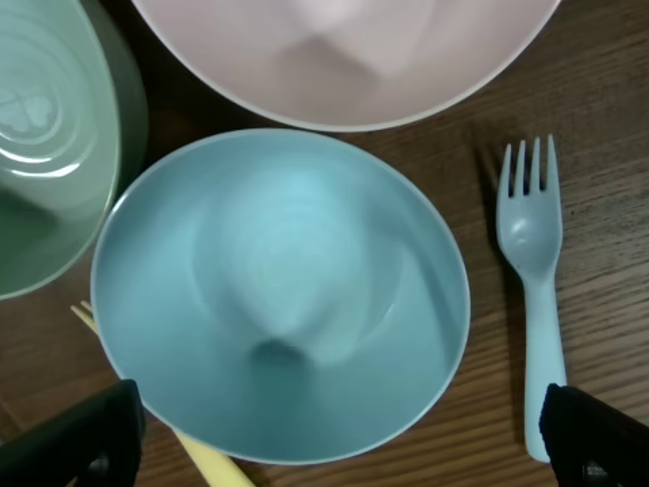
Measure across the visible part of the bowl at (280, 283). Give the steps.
Real size ≈ 11.7 cm
Edges: (92, 296), (468, 296)
Size in pixels = 468 - 92 = 376 px
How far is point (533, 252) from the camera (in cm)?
17.2
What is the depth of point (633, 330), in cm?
19.4
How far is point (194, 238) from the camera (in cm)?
17.0
